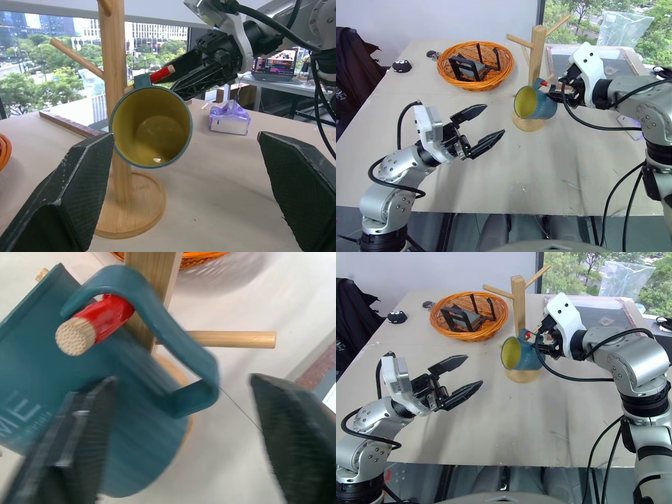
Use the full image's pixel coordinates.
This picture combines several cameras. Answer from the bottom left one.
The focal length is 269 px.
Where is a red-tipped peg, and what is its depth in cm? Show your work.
Location: (91, 323)
Edge pixels: (83, 309), (103, 339)
Span in the image = √((103 - 83)² + (339 - 309)²) = 36 px
Physical span ≈ 1.1 cm
Depth = focal length × physical span / span in the image = 269 × 1.1 / 36 = 8.2 cm
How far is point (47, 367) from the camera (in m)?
0.092
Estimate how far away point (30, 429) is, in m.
0.098
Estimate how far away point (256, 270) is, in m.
0.376
